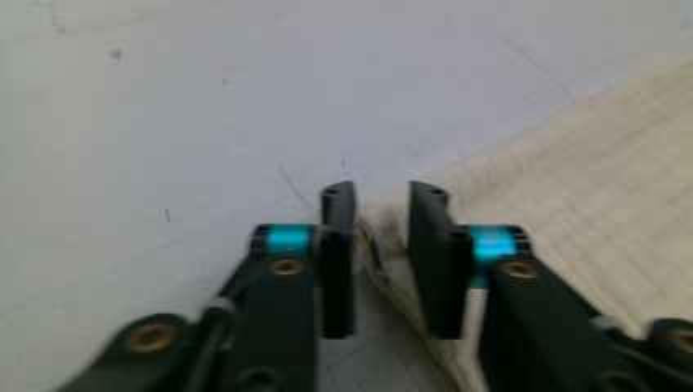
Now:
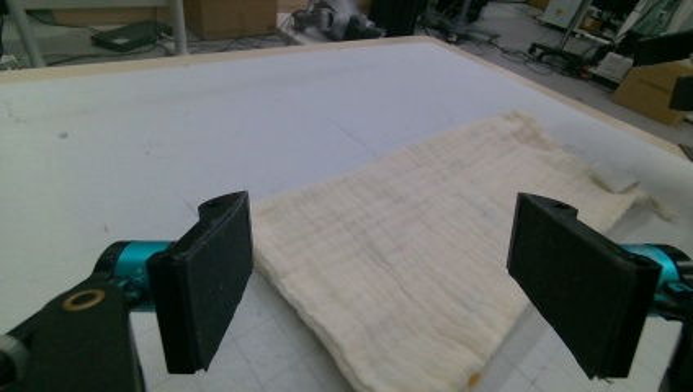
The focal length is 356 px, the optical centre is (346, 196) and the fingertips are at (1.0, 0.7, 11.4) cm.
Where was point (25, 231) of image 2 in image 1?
[63, 212]
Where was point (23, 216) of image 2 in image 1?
[62, 187]
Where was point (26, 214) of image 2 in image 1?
[66, 184]
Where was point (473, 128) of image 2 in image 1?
out of view
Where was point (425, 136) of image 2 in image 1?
[646, 57]
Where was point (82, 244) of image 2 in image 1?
[135, 242]
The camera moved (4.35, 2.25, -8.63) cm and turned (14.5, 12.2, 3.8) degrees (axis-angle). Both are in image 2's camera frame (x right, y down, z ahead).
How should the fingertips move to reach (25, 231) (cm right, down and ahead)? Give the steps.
Match in image 1: (63, 212)
Lens distortion: small
With the camera's turn undone = (63, 212) rotated by (-14.5, -12.2, -3.8) degrees = (-108, 350)
Disparity in x = -108 - 25 = -133 px
Pixels from centre = -108 - 346 = -454 px
Depth = (focal length · move right - pixels from centre · move ahead) / disparity = (356 · 4.35 - (-454) · (-8.63)) / (-133) = (1548.6 - 3918.02) / (-133) = -2369.42 / (-133) = 17.8 cm
Right of the camera ≈ -16.3 cm
Down from the camera ≈ 1.8 cm
From the fingertips = (right, down, depth) - fingertips = (-16.3, 1.8, 17.8) - (1.0, 0.7, 11.4) = (-17.3, 1.1, 6.4) cm
Would closing now pinch that exact spot? no
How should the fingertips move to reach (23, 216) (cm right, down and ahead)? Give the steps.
Match in image 1: (62, 187)
Lens distortion: small
With the camera's turn undone = (62, 187) rotated by (-14.5, -12.2, -3.8) degrees = (-103, 316)
Disparity in x = -103 - 23 = -126 px
Pixels from centre = -103 - 346 = -449 px
Depth = (focal length · move right - pixels from centre · move ahead) / disparity = (356 · 4.35 - (-449) · (-8.63)) / (-126) = (1548.6 - 3874.87) / (-126) = -2326.27 / (-126) = 18.5 cm
Right of the camera ≈ -17.0 cm
Down from the camera ≈ 1.1 cm
From the fingertips = (right, down, depth) - fingertips = (-17.0, 1.1, 18.5) - (1.0, 0.7, 11.4) = (-18.0, 0.4, 7.1) cm
Would closing now pinch that exact spot? no
